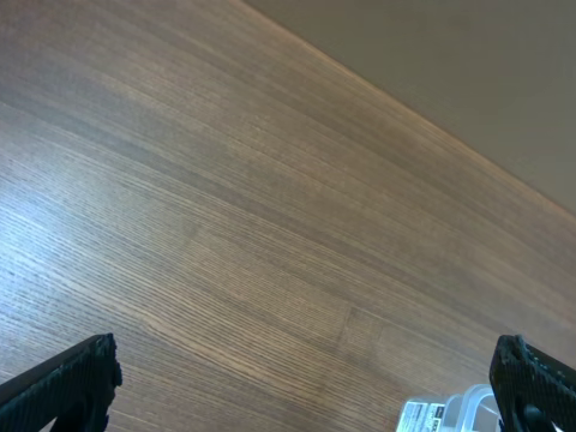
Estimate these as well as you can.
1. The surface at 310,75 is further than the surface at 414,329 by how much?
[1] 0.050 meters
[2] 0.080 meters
2
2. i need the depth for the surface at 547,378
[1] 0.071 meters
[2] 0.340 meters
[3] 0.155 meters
1
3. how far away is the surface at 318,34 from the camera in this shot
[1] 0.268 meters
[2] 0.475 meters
2
